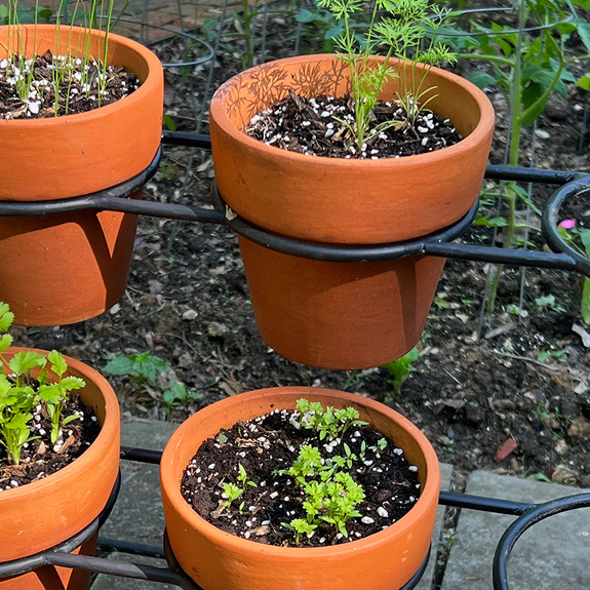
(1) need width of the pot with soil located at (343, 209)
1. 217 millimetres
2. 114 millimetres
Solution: 1.
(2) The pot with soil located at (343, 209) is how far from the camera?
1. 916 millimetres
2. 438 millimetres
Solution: 1.
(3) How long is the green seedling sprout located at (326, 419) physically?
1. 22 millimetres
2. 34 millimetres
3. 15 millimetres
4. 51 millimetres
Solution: 4.
